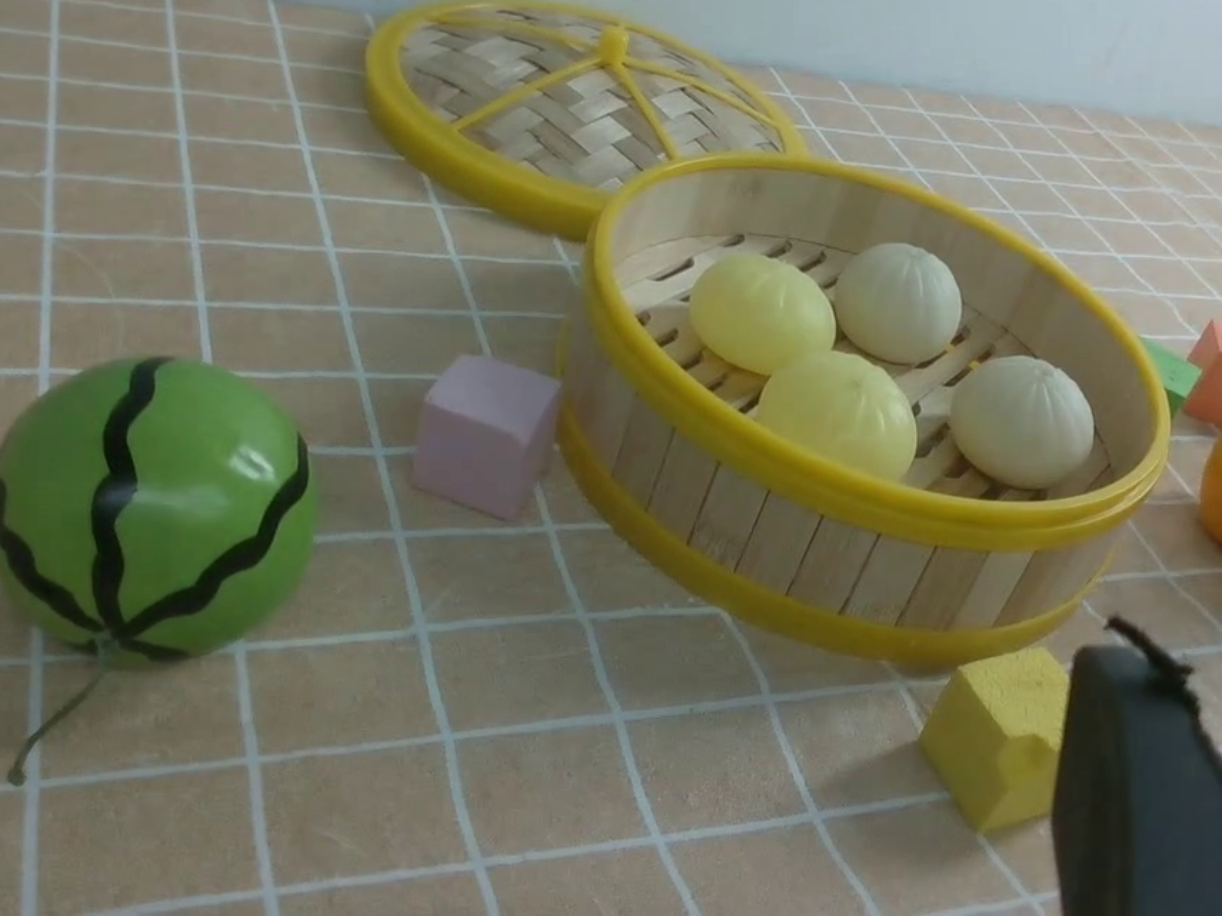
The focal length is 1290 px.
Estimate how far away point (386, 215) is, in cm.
53.5
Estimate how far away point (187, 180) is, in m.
0.513
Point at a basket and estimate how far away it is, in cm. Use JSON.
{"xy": [925, 570], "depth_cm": 39.3}
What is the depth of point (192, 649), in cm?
31.5
